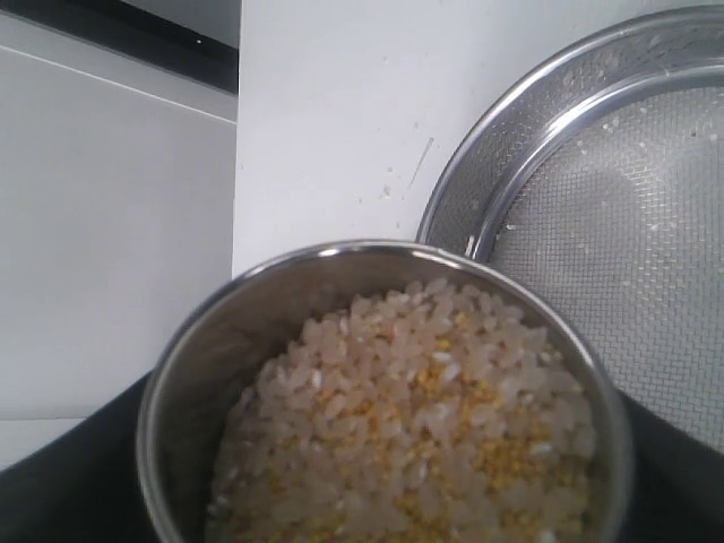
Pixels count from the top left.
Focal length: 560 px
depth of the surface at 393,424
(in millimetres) 86 mm
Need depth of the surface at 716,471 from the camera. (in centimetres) 6.7 cm
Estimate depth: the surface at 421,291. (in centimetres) 10.5 cm
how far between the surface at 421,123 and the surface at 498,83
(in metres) 0.063 m
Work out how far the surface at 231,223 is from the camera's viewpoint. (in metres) 1.079 m
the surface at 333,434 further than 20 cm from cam no
